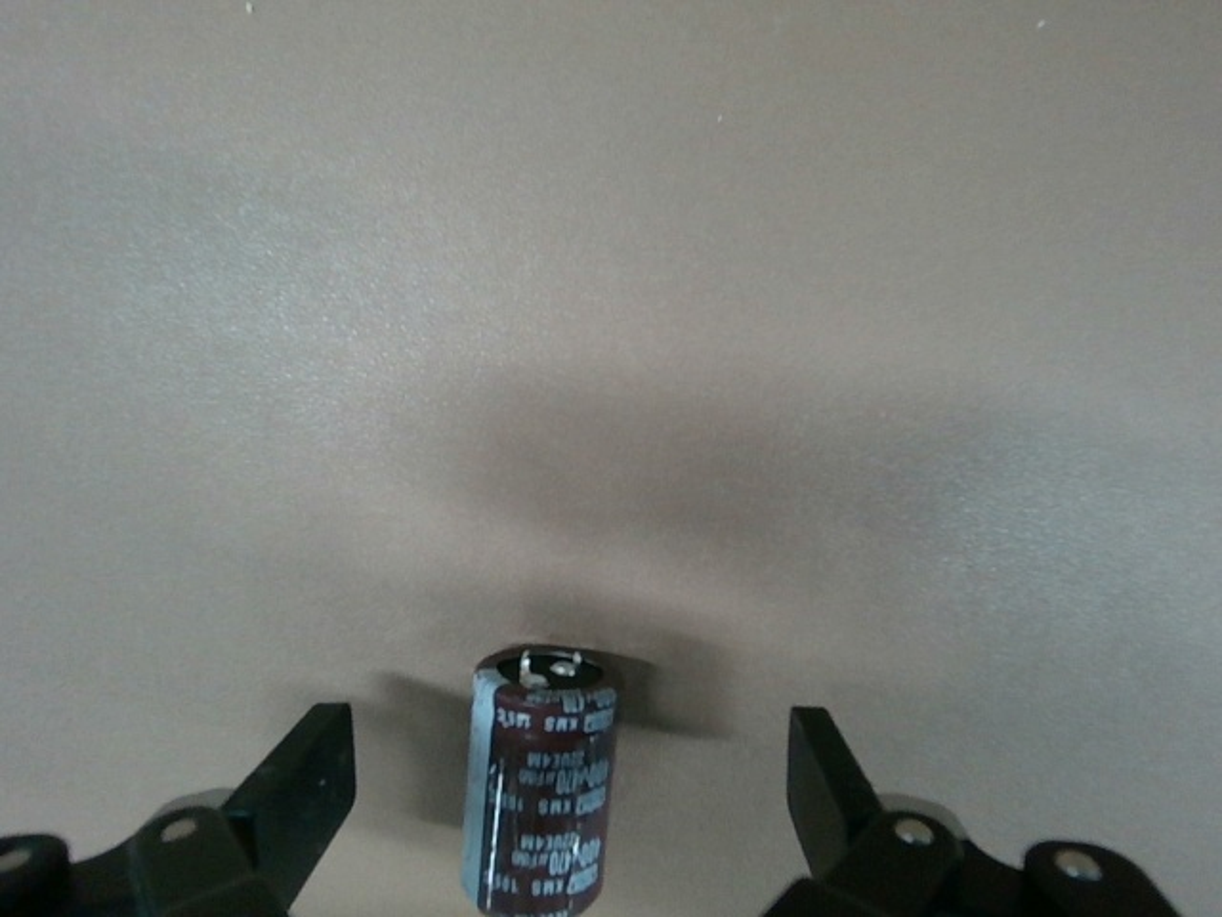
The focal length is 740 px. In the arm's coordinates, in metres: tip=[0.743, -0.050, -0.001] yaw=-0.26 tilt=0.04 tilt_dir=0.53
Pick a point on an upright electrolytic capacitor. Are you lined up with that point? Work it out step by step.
Upright electrolytic capacitor: at (545, 776)
Going straight down, the gripper lands at: (570, 746)
Error right in the picture ≈ -0.004 m
Error up in the picture ≈ 0.006 m, after correcting for the viewing angle (in raw pixels, the point is below the landing spot)
Picture right, in the arm's axes = (cos(yaw), sin(yaw)) = (cos(-0.26), sin(-0.26)) = (0.966, -0.257)
Picture up, in the arm's axes = (-sin(yaw), cos(yaw)) = (0.257, 0.966)
Move = error right · picture right + error up · picture up = -0.004 · (0.966, -0.257) + 0.006 · (0.257, 0.966) = (-0.002, 0.007) m
New position = tip + move = (0.743, -0.050) + (-0.002, 0.007) = (0.741, -0.043) m
Distance to move = √((-0.002)² + 0.007²) = 0.007 m
Lined up (within 0.02 m)? 0.007 < 0.02, so yes
